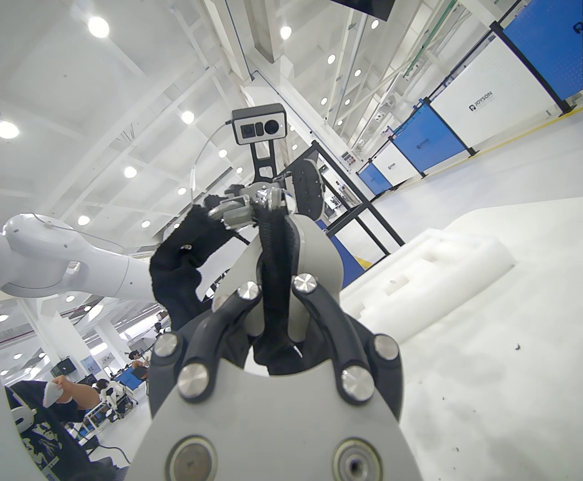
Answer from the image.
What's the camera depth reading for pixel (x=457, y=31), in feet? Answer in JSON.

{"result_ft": 13.0}

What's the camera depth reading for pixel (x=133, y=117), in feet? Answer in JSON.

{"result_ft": 12.9}

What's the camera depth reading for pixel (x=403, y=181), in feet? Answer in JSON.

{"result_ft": 13.6}

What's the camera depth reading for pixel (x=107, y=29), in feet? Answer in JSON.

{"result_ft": 9.1}

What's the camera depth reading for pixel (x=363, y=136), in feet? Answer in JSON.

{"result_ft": 18.6}

